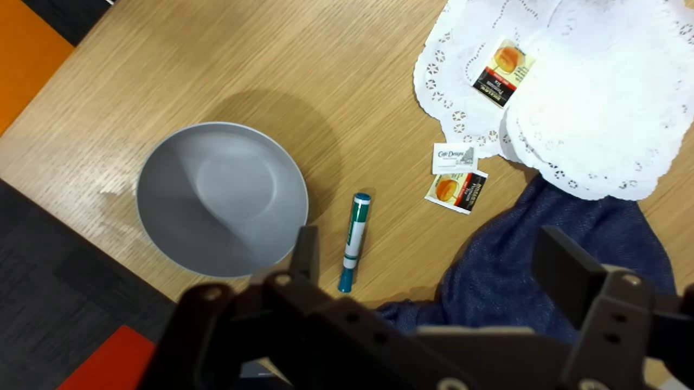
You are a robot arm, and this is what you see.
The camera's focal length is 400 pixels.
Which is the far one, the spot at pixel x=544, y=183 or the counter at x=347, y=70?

The spot at pixel x=544, y=183.

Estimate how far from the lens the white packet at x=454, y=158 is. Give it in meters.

It's 0.480 meters away.

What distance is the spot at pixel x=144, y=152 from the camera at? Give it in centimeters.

About 43.8 centimeters.

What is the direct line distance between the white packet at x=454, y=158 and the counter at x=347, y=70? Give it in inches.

Looks like 6.5 inches.

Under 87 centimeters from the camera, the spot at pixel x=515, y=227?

yes

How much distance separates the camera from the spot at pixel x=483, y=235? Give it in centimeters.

I'd estimate 50.7 centimeters.

